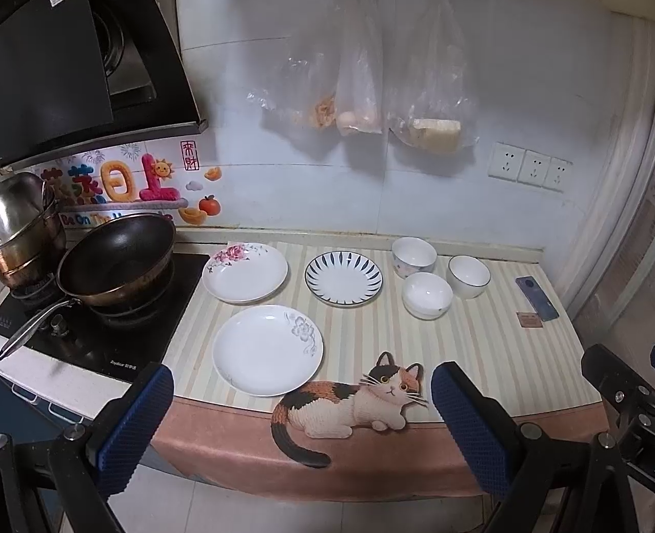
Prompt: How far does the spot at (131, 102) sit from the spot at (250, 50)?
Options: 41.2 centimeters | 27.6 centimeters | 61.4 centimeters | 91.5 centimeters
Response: 27.6 centimeters

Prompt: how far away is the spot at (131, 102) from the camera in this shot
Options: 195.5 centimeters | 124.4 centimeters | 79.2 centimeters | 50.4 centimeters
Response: 50.4 centimeters

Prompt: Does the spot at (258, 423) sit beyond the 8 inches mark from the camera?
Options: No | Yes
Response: Yes

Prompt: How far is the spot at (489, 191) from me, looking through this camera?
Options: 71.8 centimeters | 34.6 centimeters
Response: 71.8 centimeters

